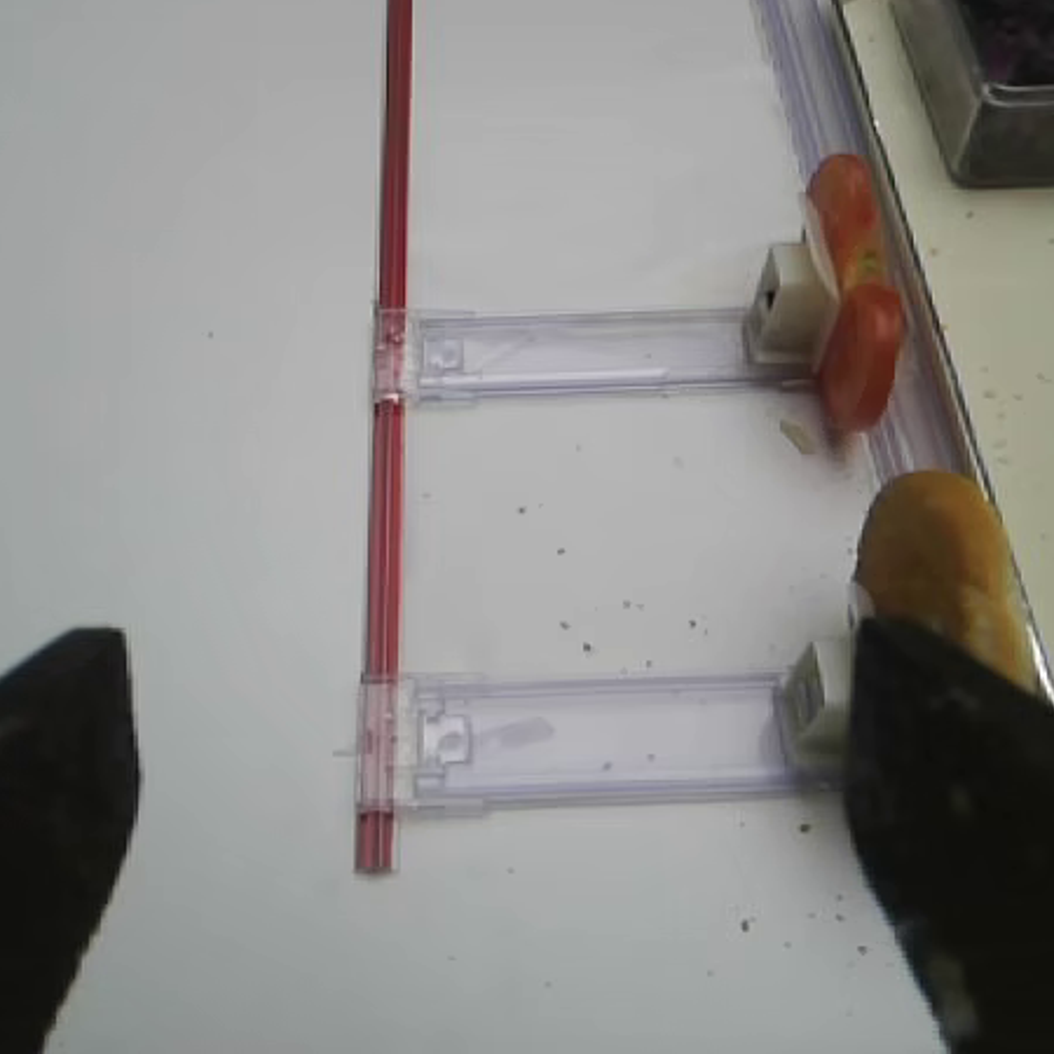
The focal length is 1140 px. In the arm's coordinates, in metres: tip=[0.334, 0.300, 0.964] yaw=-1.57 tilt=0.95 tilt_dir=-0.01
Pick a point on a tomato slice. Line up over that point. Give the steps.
Tomato slice: pixel (853, 375)
Going straight down, the gripper lands at: (477, 991)
Offset right in the picture ≈ 0.114 m
Offset up in the picture ≈ 0.162 m
Picture right, in the arm's axes = (cos(yaw), sin(yaw)) = (cos(-1.57), sin(-1.57)) = (0.001, -1.000)
Picture up, in the arm's axes = (-sin(yaw), cos(yaw)) = (1.000, 0.001)
Move = offset right · picture right + offset up · picture up = 0.114 · (0.001, -1.000) + 0.162 · (1.000, 0.001) = (0.162, -0.114) m
New position = tip + move = (0.334, 0.300) + (0.162, -0.114) = (0.496, 0.186) m
Length of the move = √(0.162² + (-0.114)²) = 0.198 m
Lined up already (within 0.02 m)? 0.198 ≥ 0.02, so no
